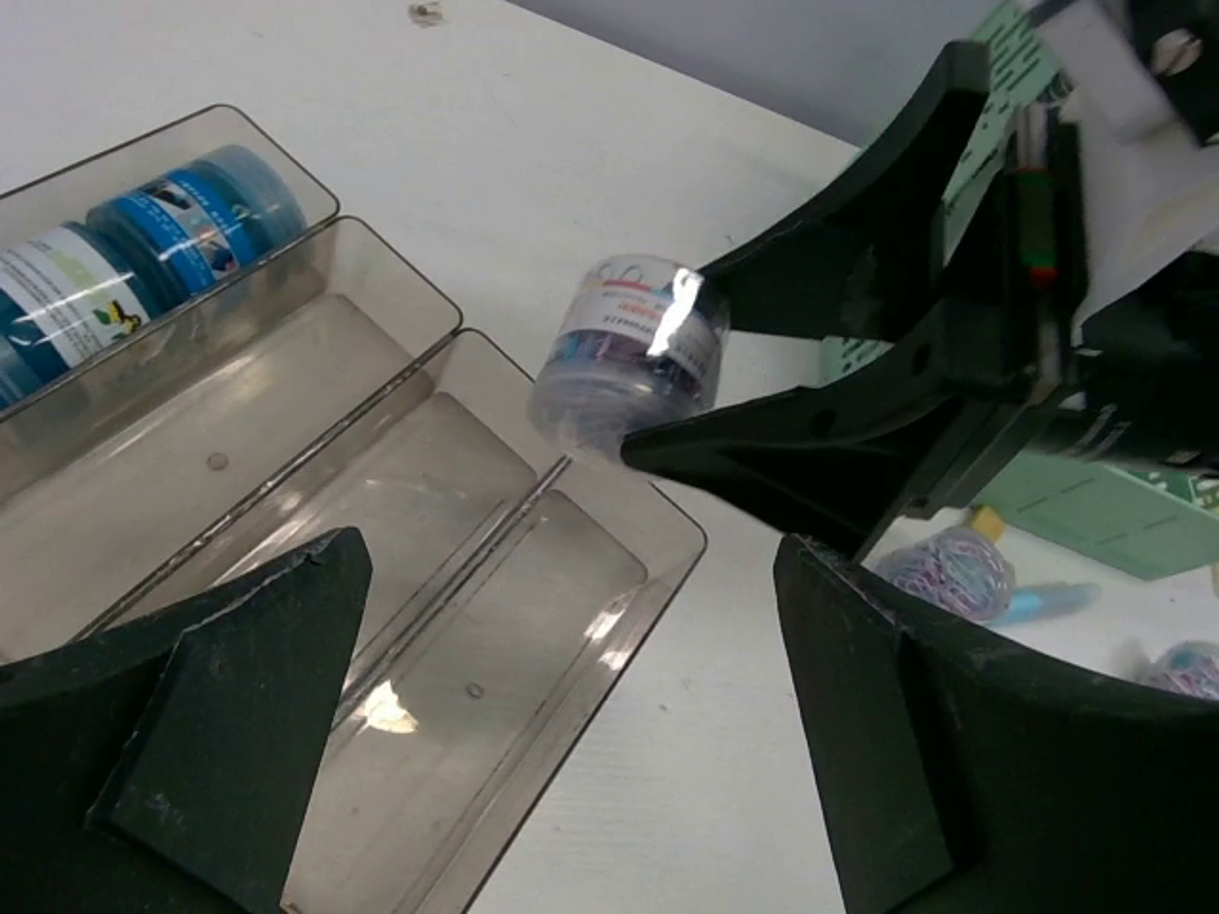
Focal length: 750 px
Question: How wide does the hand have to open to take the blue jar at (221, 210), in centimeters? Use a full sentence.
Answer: The blue jar at (221, 210) has a width of 5.1 cm.

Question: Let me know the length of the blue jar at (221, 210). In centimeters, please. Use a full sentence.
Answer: At its longest, the blue jar at (221, 210) measures roughly 7.8 cm.

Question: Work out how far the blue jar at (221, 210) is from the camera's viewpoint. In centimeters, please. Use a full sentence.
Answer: From the viewpoint of this photo, the blue jar at (221, 210) is 32.2 cm away.

